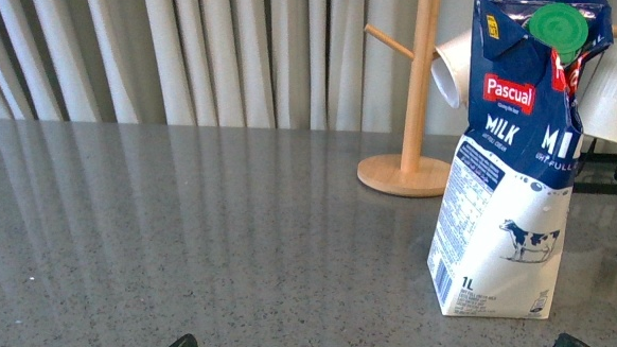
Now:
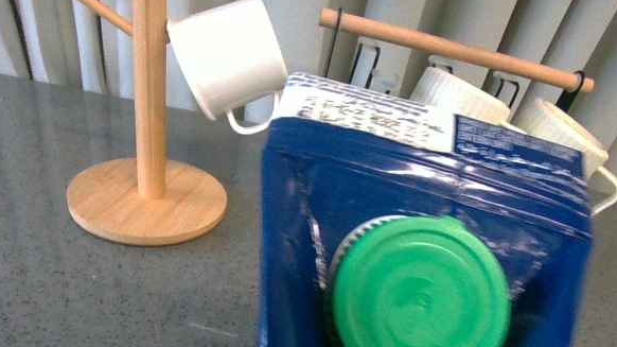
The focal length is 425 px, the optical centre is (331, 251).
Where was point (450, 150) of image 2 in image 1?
out of view
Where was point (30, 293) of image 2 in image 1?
[379, 221]
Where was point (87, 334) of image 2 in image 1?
[427, 236]
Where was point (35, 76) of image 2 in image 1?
[279, 126]
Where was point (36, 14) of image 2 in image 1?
[289, 82]
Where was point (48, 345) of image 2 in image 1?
[410, 240]
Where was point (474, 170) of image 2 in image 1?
out of view
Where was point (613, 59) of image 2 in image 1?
out of view
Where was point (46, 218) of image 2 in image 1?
[353, 190]
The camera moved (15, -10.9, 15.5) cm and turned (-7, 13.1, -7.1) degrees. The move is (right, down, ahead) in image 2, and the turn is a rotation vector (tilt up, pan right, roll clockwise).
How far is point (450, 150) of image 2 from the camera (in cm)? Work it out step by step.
Same point in image 1: out of view, so can't triangulate
Depth ≈ 7.8 cm
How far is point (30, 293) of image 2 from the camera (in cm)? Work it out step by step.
Same point in image 1: (379, 221)
Lens distortion: small
Corrected for the turn = (379, 221) rotated by (7, -13.1, 7.1) degrees = (288, 168)
Disparity in x = 288 - 30 = 258 px
Pixels from centre = 288 - 331 = -43 px
Depth = (focal length * move right - pixels from centre * move ahead) / disparity = (425 * 15 - (-43) * 15.5) / 258 = (6375 - (-666.5)) / 258 = 7041.5 / 258 = 27.3 cm
